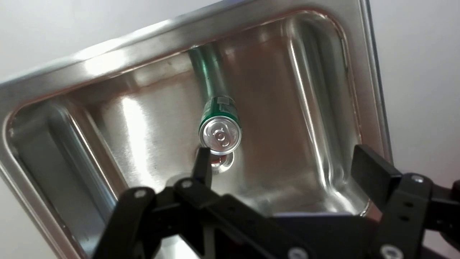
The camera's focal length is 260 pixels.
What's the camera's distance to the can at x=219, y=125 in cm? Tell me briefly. Depth: 33 centimetres.
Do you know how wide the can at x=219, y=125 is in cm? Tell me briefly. Best guess: 5 centimetres.
